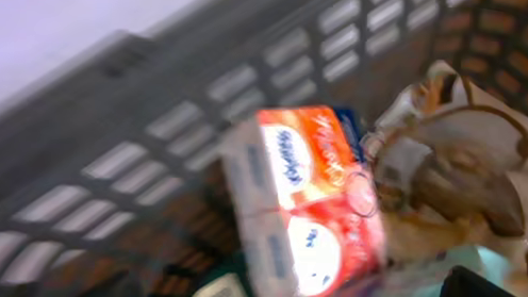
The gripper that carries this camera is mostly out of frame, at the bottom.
Would you say the basket at <94, 200> is left or right of the gripper? Answer in JSON.
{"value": "left"}
